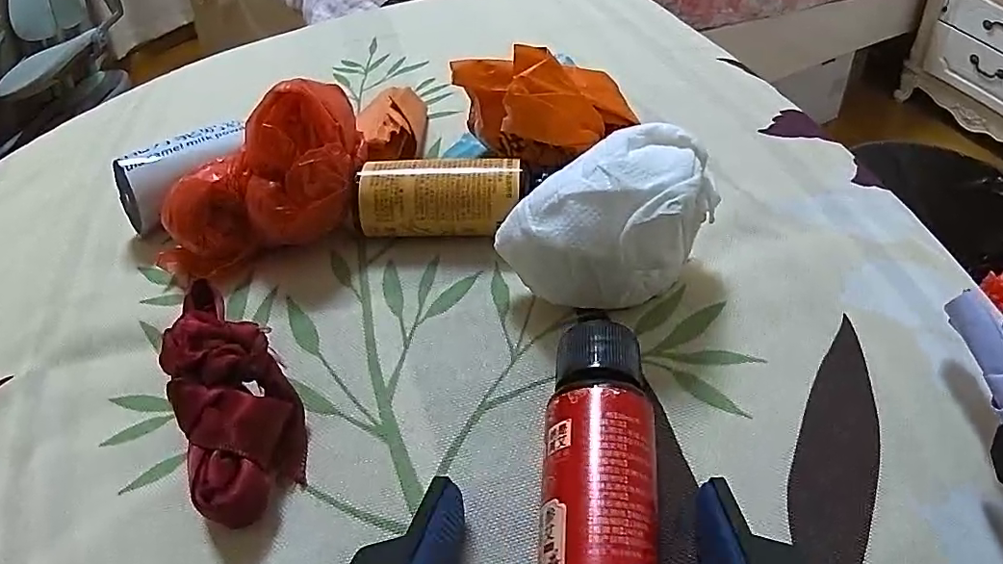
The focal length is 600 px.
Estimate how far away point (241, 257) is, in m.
0.167
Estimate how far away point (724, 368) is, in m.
0.154
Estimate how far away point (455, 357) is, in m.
0.152
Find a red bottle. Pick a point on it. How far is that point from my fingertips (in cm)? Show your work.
Where the fingertips would meet: pixel (580, 502), depth ≈ 13.1 cm
Red bottle: pixel (598, 544), depth ≈ 10.0 cm
Forward = object depth - fingertip depth = 10.0 - 13.1 = -3.1 cm
Right of the fingertips ≈ 0.3 cm
Down from the fingertips ≈ 0.0 cm
Total distance = √(forward² + right² + down²) = √((-3.1)² + 0.3² + 0.0²) = 3.1 cm
